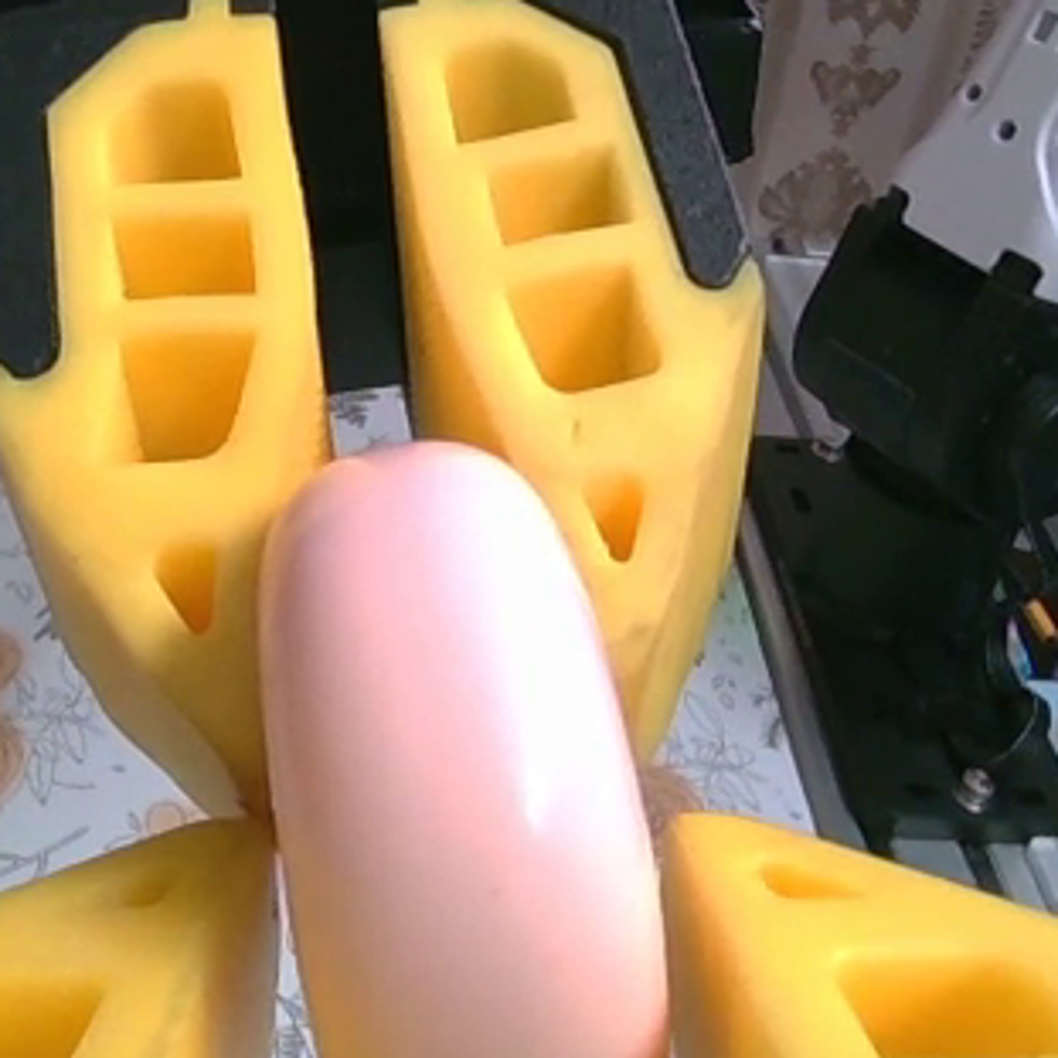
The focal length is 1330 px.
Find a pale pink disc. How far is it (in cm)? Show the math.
Position in the image: (457, 814)
Edges: (279, 859), (645, 802)
Size in the image = √((645 − 279)² + (859 − 802)²) = 370 px
Real size ≈ 2.0 cm
Distance from the camera = focal length × real size / size in the image = 1330 × 2.0 / 370 = 7.2 cm
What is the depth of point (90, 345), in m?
0.098
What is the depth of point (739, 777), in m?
0.410
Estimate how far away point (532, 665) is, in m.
0.073
